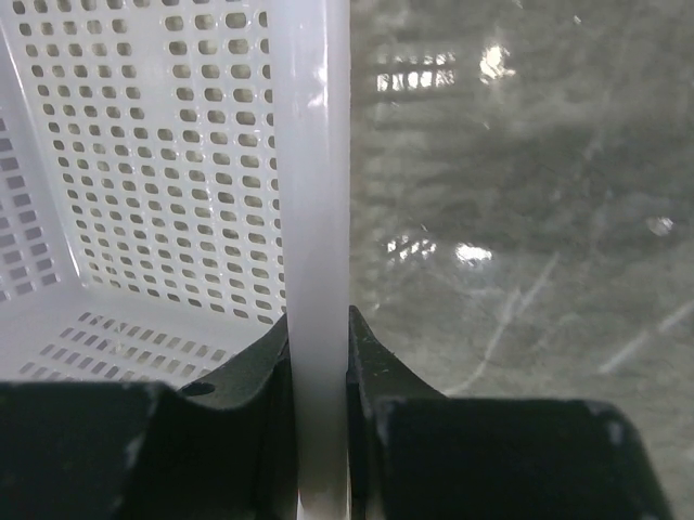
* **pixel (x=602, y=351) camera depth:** 175mm
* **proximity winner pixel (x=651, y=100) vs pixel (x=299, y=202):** pixel (x=299, y=202)
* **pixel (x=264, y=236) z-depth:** 210mm
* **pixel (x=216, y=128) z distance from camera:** 198mm
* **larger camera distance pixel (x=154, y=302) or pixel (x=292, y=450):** pixel (x=154, y=302)
